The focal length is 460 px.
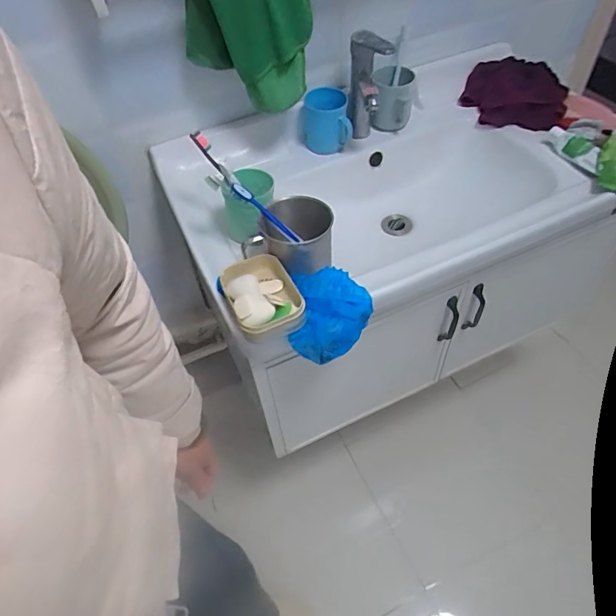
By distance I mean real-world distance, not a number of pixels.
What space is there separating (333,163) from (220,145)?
209 millimetres

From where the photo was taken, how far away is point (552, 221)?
2.266ft

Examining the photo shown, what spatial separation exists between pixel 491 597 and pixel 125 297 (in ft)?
4.804

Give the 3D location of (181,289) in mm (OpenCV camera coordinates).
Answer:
(-309, -44, 1117)

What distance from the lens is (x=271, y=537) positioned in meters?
1.169

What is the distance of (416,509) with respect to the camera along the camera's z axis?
153.2 centimetres

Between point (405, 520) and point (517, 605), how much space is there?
14.97 inches

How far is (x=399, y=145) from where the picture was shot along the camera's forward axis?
2.902 feet

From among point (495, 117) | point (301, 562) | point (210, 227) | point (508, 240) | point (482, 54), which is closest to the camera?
point (508, 240)

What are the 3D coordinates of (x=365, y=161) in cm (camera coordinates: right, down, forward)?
(10.9, -27.7, 86.3)

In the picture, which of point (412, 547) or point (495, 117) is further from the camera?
point (412, 547)

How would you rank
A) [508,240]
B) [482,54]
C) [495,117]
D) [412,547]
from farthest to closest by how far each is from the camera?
[412,547]
[482,54]
[495,117]
[508,240]

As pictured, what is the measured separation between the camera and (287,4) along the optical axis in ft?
2.198

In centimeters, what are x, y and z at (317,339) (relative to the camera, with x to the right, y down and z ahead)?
(1.2, 4.0, 57.6)

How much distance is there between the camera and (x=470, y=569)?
140.9cm

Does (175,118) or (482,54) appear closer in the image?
(175,118)

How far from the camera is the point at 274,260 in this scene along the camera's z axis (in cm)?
62.3

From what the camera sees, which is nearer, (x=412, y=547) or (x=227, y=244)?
(x=227, y=244)

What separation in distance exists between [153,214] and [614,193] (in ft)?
2.836

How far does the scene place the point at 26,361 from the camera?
0.168 m

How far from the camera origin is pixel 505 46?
941 millimetres

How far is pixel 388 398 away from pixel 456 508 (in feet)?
2.638

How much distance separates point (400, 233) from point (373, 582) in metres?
0.854
